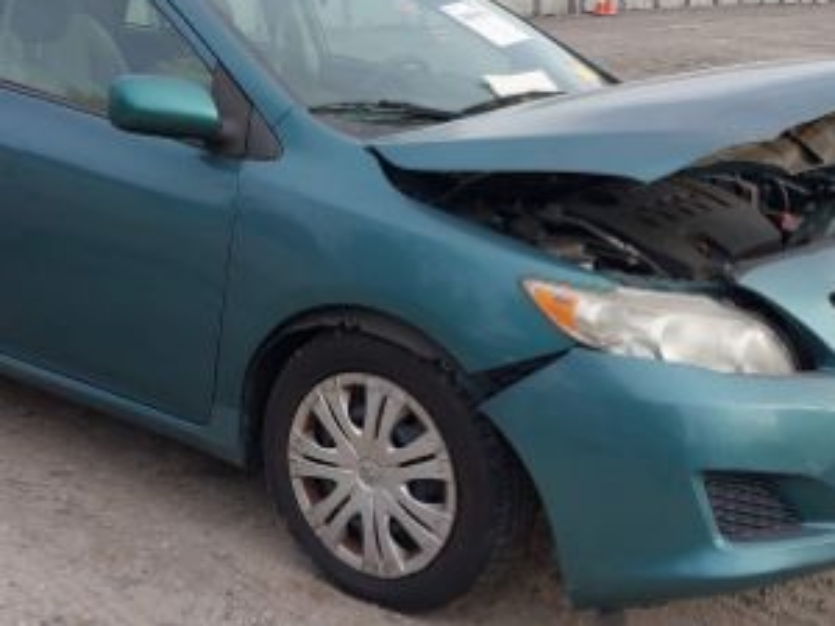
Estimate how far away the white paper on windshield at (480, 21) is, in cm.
446.9
